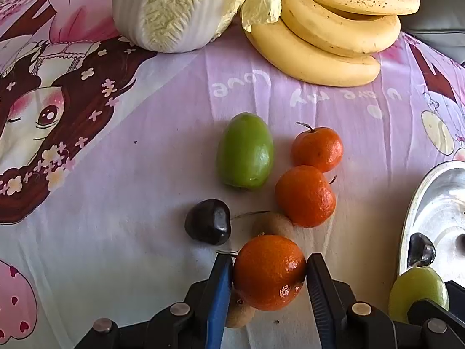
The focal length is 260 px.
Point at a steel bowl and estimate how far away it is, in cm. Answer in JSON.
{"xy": [454, 187], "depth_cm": 22.1}
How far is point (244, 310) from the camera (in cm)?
13.0
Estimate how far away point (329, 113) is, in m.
0.22
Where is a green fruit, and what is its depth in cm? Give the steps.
Pixel: (246, 146)
Edge pixels: (218, 147), (273, 153)
Span in pixels = √((273 − 218)² + (153 − 147)²) = 55 px
Actual span ≈ 3.4 cm
Distance = focal length × actual span / span in pixels = 260 × 3.4 / 55 = 16.1 cm
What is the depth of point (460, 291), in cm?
12.1
